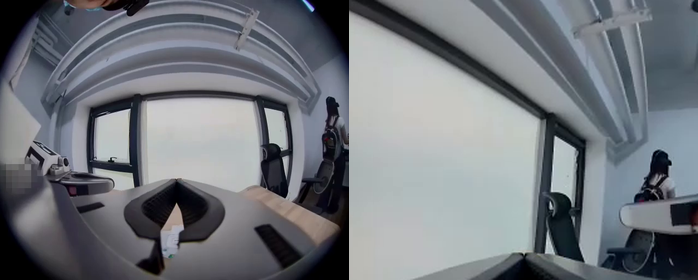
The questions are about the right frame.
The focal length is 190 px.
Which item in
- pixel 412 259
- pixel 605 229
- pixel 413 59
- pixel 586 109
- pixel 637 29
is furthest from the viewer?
pixel 605 229

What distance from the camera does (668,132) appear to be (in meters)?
2.63

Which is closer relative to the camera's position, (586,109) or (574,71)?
(574,71)

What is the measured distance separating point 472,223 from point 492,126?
599 mm

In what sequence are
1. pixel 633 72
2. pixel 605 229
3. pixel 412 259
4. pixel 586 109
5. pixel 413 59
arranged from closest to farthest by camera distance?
pixel 412 259 < pixel 413 59 < pixel 633 72 < pixel 586 109 < pixel 605 229

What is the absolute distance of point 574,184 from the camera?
7.058ft

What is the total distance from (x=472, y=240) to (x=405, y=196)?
47.5 cm

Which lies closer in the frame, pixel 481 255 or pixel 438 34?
pixel 438 34

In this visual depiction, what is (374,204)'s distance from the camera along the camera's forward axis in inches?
23.81

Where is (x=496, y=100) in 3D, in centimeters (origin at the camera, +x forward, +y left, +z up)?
(123.0, 17.5, 26.4)

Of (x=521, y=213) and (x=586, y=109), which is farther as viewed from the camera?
(x=586, y=109)

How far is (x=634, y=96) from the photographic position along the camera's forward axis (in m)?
3.11

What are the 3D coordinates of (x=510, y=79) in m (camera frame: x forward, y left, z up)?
(1.201, 0.083, 0.388)

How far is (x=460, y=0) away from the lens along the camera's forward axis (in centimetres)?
63.3

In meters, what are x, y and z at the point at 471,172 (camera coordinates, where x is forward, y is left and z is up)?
(1.022, 0.292, -0.179)

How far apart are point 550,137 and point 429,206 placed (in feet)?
3.67

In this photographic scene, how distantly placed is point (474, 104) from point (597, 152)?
67.22 inches

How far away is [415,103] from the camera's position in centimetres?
79.1

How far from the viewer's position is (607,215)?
7.835 ft

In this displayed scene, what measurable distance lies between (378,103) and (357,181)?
318 mm

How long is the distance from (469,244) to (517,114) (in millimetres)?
938

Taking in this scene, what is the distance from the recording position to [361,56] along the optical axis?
0.60 m

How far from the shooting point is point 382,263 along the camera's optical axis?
573 millimetres
